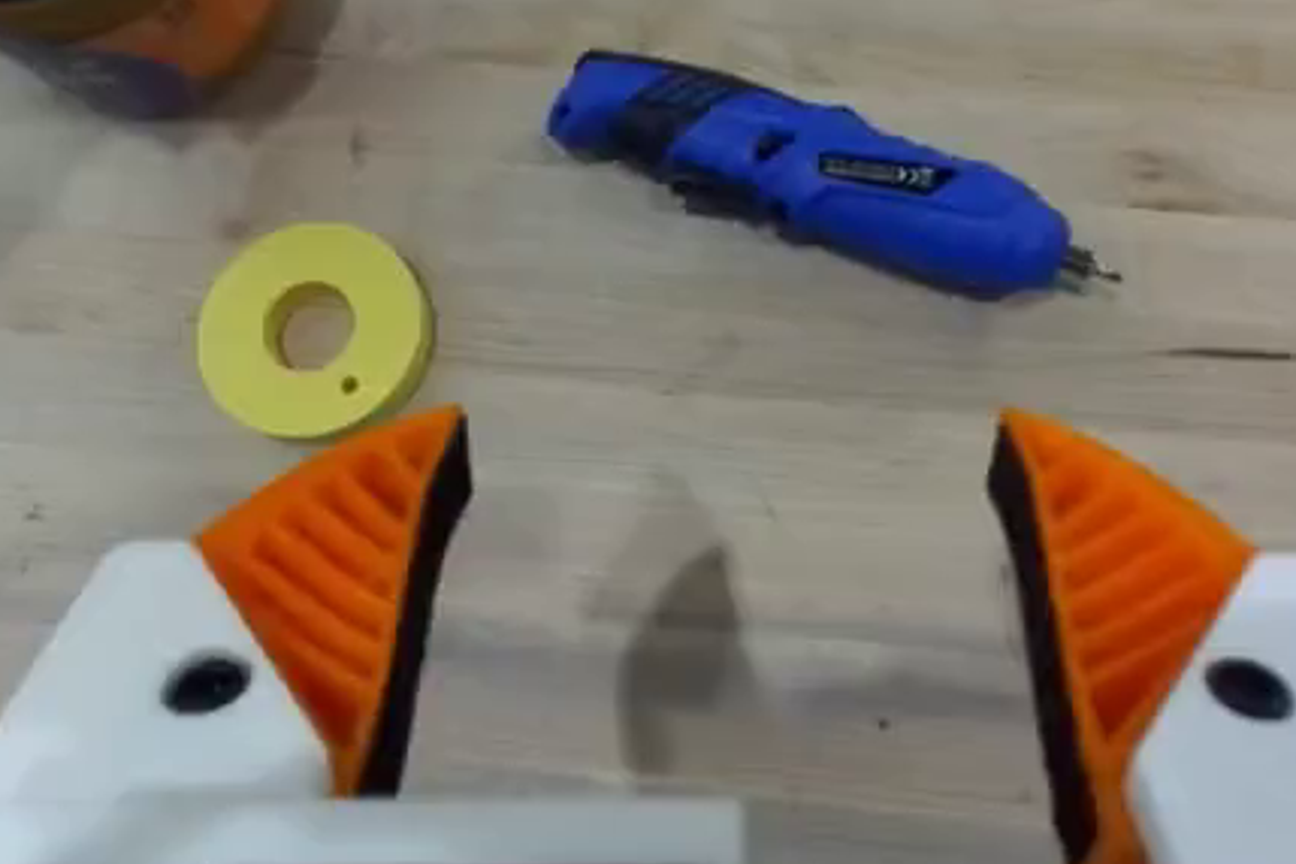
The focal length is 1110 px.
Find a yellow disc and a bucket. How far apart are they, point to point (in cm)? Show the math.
Yellow disc: at (294, 403), depth ~ 42.6 cm
Bucket: at (137, 37), depth ~ 41.5 cm
Gap across the image ~ 14.8 cm
Depth gap = 42.6 - 41.5 = 1.1 cm
Straight-line distance = sqrt(gap across the image**2 + depth gap**2) = sqrt(14.8**2 + 1.1**2) = 14.8 cm
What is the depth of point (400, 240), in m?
0.458
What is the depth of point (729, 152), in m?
0.421
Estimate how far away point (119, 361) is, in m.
0.450
